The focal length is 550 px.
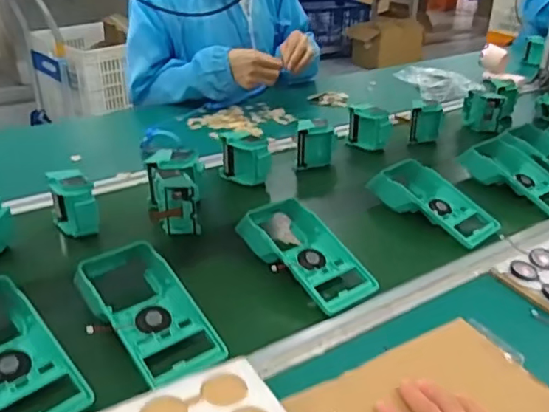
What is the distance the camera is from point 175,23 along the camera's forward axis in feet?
4.03

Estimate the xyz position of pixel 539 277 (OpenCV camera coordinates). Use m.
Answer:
(0.320, 0.087, 0.647)

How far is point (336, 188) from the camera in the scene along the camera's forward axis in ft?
3.16

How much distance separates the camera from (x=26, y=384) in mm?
505

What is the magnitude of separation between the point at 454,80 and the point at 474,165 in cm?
50.3

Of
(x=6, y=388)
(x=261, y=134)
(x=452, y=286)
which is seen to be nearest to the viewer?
(x=6, y=388)

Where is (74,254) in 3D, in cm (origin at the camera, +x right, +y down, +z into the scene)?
(-27.8, 6.7, 79.0)

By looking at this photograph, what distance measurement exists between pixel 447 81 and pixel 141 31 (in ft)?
2.40

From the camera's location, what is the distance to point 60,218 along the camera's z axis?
783mm

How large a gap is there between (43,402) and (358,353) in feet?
0.97

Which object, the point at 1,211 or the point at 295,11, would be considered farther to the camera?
the point at 295,11

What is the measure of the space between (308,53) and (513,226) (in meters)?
0.58

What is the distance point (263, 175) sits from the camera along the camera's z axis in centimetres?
87.8

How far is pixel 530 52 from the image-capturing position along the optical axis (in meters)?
1.68

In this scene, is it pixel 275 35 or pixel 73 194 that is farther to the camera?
pixel 275 35

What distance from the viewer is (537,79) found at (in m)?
1.46

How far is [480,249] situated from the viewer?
726 mm

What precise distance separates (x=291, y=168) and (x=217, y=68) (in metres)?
0.33

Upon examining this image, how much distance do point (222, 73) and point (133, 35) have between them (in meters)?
0.21

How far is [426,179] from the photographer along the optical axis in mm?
849

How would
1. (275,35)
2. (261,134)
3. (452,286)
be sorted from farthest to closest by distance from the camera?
(275,35), (261,134), (452,286)

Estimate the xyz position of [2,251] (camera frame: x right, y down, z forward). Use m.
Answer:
(-0.346, 0.058, 0.729)

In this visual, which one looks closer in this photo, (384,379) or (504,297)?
(384,379)
